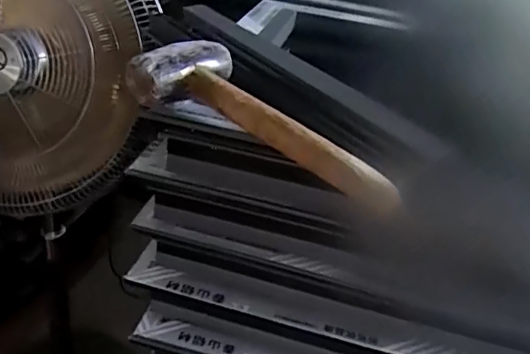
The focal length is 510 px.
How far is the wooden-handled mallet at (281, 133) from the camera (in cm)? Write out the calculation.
Opposite edges: (127, 66), (399, 194)
Physical span ≈ 26.0 cm
Span in pixels = √((399 − 127)² + (194 − 66)²) = 301 px
Depth = focal length × physical span ÷ span in pixels = 510 × 26.0 ÷ 301 = 44.1 cm
